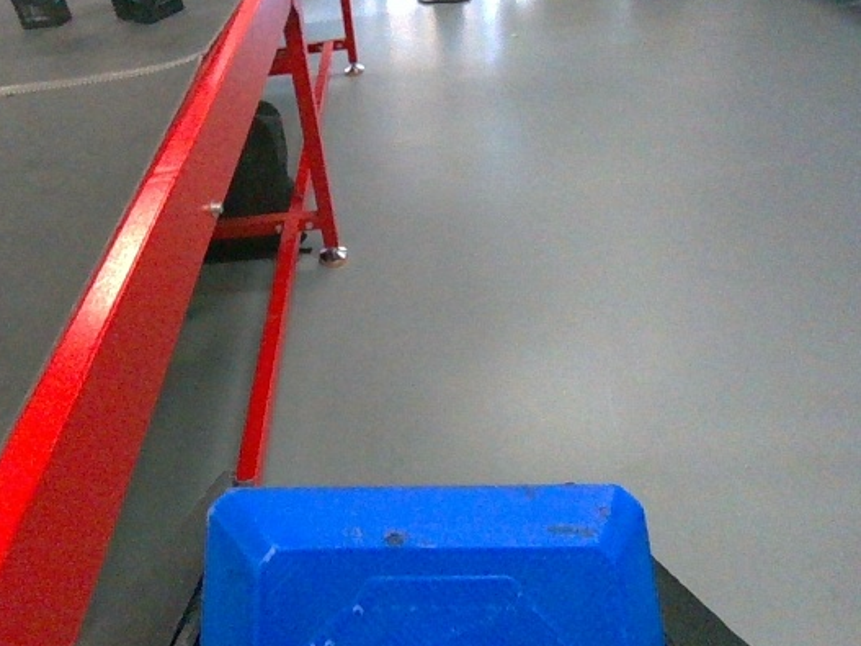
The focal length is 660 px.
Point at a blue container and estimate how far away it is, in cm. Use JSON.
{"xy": [409, 599], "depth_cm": 6.1}
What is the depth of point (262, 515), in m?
0.066
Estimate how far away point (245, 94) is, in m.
0.918
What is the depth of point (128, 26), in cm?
102.0
